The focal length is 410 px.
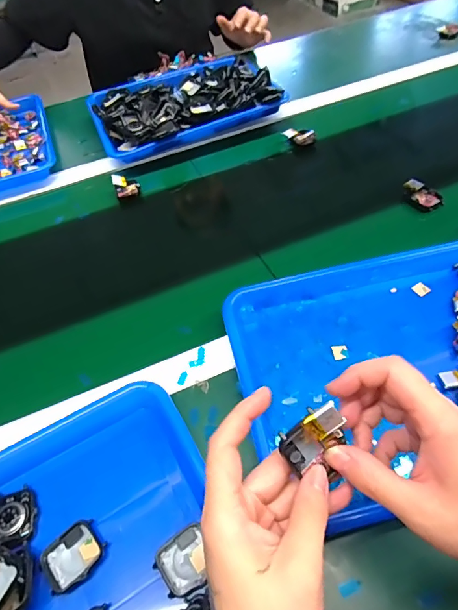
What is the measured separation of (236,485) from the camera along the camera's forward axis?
0.227 meters

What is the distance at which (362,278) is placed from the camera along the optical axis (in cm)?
47.0

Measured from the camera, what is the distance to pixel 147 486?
0.359m

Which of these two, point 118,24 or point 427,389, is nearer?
point 427,389

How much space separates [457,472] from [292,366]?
0.674 feet

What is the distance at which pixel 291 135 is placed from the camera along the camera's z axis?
68.6cm

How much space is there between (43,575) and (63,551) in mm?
20

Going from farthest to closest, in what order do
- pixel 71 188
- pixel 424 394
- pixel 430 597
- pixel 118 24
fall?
pixel 118 24
pixel 71 188
pixel 430 597
pixel 424 394

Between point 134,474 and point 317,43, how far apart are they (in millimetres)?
2395

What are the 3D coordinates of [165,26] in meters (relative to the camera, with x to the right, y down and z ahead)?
(-0.138, -0.611, 0.890)

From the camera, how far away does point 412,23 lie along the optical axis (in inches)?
35.07

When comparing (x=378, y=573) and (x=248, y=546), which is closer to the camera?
(x=248, y=546)

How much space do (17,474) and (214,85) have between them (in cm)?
68.4

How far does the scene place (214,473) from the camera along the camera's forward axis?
0.228 meters

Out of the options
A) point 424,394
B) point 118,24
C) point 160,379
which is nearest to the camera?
point 424,394

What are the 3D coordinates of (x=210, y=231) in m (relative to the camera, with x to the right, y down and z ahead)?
(-0.052, -0.211, 1.167)

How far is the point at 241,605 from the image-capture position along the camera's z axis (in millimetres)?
204

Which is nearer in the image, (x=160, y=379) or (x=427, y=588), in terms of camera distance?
(x=427, y=588)

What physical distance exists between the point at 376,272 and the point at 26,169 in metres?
0.584

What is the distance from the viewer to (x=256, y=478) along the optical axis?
0.807ft

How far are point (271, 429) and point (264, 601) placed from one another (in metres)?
0.167

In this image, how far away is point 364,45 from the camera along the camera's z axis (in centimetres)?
217.1

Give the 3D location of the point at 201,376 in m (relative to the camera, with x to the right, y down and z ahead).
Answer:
(-0.028, 0.073, 0.422)
